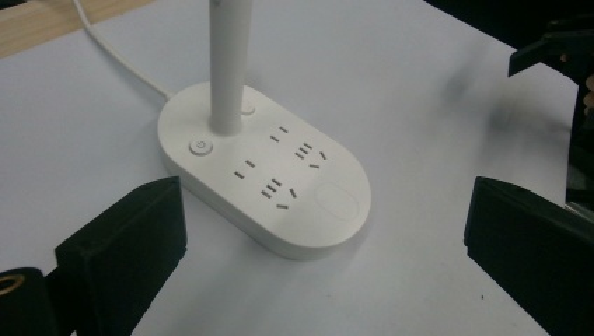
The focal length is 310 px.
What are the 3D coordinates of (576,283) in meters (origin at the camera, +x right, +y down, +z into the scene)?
(0.056, 0.023, 0.061)

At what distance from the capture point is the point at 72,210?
20.9 centimetres

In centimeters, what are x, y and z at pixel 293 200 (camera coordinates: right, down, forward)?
(-0.3, 2.3, 21.5)

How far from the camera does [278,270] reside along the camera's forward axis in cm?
21.7

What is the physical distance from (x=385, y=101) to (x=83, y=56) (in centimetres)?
30.8

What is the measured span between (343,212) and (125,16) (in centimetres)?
31.4

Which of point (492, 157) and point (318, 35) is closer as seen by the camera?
point (492, 157)

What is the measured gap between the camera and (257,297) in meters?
0.204

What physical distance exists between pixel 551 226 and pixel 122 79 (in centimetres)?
31.9

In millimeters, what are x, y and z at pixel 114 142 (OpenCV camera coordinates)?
(-147, -21, 244)

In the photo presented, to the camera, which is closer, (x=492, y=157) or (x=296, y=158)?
(x=296, y=158)

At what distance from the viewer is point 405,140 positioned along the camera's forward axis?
0.315 meters

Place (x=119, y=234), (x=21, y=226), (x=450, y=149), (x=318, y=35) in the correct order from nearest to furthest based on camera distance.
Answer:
(x=119, y=234) → (x=21, y=226) → (x=450, y=149) → (x=318, y=35)

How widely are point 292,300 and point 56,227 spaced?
0.165 m

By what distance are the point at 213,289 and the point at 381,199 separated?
0.156 m

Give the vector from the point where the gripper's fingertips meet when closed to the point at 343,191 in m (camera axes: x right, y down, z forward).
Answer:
(0.025, 0.010, 0.115)

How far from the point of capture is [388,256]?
0.791 ft

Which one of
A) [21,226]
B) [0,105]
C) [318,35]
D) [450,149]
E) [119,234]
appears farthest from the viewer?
[318,35]

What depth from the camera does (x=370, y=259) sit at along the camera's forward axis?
237 millimetres

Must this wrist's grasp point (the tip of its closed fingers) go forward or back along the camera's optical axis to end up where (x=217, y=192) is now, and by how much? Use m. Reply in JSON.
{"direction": "forward", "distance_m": 0.094}

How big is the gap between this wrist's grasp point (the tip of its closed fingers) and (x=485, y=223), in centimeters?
5.3

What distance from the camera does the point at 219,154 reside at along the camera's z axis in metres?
0.223

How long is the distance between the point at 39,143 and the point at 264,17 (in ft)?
0.898

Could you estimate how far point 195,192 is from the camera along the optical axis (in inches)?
8.94

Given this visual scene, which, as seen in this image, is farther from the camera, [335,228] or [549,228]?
[335,228]

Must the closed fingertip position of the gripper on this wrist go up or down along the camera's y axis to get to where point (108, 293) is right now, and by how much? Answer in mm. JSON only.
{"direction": "down", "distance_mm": 18}

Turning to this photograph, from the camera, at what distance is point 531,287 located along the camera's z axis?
0.229 ft
